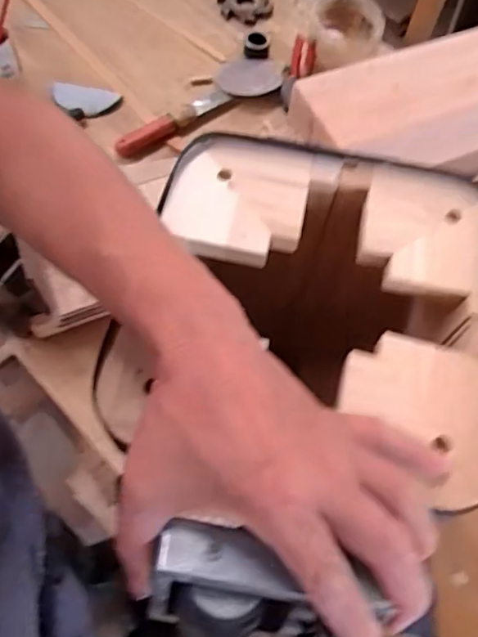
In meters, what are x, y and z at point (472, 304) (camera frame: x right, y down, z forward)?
(0.154, -0.012, 0.378)

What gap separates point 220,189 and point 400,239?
132 millimetres

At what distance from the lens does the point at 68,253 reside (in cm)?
33.4

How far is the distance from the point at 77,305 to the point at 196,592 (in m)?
0.471

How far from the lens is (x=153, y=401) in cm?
29.4

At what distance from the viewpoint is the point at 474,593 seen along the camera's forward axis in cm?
65.6

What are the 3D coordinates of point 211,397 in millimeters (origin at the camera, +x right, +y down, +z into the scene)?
(-13, 36, 285)

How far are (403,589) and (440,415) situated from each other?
103 millimetres

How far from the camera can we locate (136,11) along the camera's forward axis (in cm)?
96.2

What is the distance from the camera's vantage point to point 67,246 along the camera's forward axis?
0.331 metres

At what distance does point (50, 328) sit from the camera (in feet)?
2.289

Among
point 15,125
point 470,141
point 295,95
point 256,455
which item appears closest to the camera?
point 256,455

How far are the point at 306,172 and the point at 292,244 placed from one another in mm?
58

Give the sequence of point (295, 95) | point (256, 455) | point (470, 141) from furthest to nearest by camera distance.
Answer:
point (470, 141) → point (295, 95) → point (256, 455)

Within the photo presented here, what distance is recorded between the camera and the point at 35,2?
0.941 meters

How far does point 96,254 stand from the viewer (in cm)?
31.4

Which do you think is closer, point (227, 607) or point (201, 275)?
point (227, 607)

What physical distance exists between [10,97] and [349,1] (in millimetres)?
708

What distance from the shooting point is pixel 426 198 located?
1.342 ft

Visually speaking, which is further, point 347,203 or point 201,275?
point 347,203

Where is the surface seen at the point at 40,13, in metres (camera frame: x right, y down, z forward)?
(-0.348, -0.536, 0.939)

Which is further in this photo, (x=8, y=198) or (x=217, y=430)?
(x=8, y=198)

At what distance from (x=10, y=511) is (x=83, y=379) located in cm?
34.1
